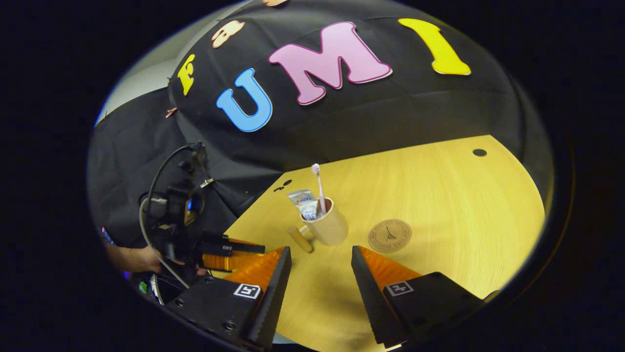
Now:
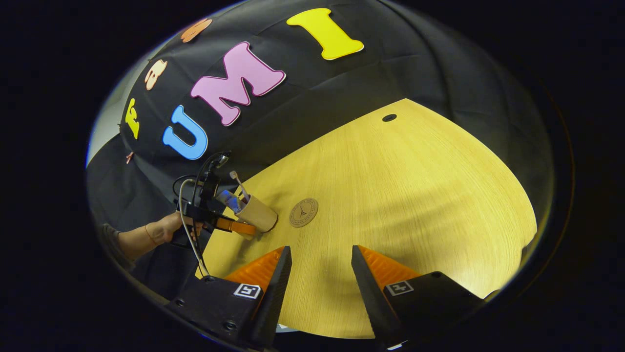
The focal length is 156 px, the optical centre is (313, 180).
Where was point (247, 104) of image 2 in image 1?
[337, 88]
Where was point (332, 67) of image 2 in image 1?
[437, 81]
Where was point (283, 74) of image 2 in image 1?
[389, 69]
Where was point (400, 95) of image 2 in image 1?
[486, 130]
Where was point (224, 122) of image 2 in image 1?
[301, 100]
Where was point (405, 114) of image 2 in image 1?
[495, 154]
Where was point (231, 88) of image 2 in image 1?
[323, 64]
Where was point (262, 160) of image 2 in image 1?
[326, 155]
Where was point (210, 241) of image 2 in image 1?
[231, 225]
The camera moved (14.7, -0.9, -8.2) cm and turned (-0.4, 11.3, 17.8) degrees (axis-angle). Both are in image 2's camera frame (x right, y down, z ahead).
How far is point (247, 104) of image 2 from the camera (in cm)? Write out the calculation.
Same point in image 1: (337, 88)
Lens distortion: too large to triangulate
Depth by eye ≈ 52.7 cm
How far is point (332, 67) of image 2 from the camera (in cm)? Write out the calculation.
Same point in image 1: (437, 81)
Lens distortion: too large to triangulate
Depth by eye ≈ 41.9 cm
